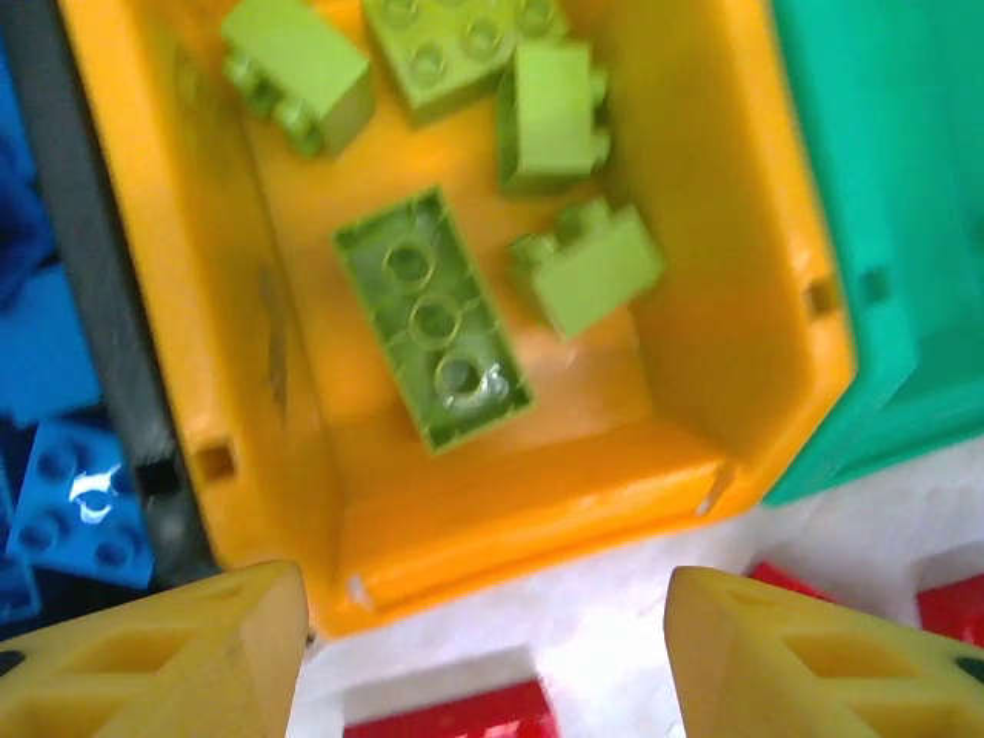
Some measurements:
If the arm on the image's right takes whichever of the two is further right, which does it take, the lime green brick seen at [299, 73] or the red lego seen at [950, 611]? the red lego
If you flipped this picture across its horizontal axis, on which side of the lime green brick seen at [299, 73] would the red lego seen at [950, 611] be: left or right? right
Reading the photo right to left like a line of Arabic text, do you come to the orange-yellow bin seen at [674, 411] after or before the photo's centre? before
